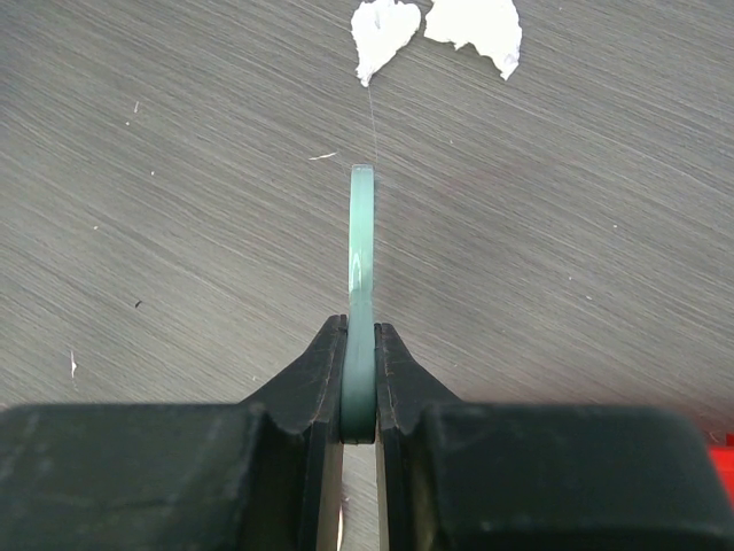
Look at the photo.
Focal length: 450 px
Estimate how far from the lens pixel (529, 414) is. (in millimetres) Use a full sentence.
In camera coordinates, pixel (529, 414) has a depth of 34 millimetres.

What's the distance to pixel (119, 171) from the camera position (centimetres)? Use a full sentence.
From the viewpoint of this photo, pixel (119, 171) is 41.3 centimetres away.

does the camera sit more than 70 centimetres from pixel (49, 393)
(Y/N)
N.

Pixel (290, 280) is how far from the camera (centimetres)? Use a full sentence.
Measured from the camera, pixel (290, 280) is 39.0 centimetres away.

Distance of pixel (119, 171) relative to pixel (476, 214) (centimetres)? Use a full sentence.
The distance of pixel (476, 214) from pixel (119, 171) is about 32.6 centimetres.

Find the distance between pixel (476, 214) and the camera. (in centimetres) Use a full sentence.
From where the picture was taken, pixel (476, 214) is about 38.1 centimetres away.

